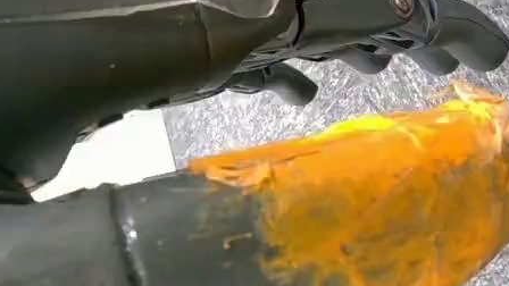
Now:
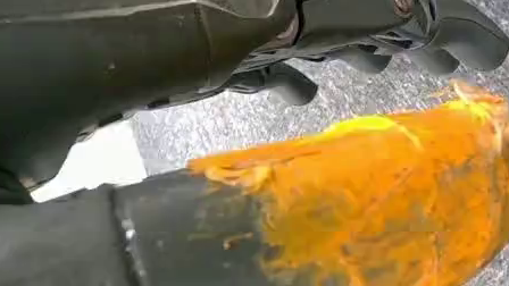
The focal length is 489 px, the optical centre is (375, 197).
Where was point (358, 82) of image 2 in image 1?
hidden
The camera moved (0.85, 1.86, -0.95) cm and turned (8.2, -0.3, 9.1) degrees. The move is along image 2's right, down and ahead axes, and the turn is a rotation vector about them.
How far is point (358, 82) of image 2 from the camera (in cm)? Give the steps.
Same point in image 1: hidden, so can't triangulate
Estimated depth ~ 66.7 cm
